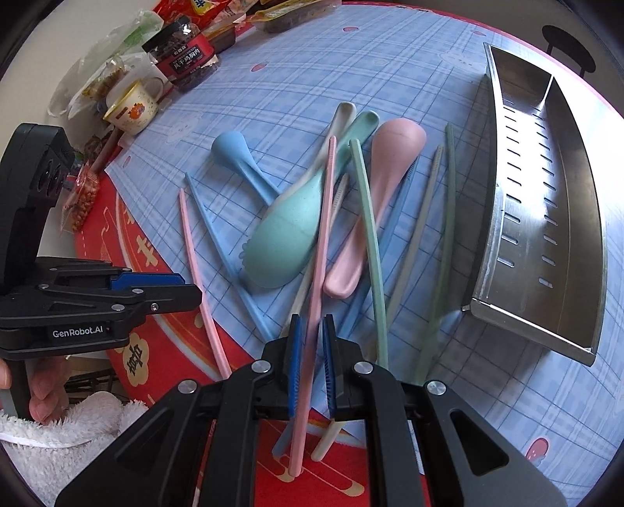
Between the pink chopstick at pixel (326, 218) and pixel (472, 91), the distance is 204 mm.
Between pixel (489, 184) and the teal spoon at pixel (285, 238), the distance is 140 mm.
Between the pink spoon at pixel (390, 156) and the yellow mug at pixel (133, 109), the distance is 427 mm.
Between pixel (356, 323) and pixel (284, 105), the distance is 212 mm.
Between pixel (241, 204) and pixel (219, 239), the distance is 32 mm.
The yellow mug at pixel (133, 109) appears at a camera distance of 266 mm.
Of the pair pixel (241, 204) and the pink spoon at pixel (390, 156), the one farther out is pixel (241, 204).
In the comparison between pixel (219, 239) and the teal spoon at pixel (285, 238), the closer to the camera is the teal spoon at pixel (285, 238).
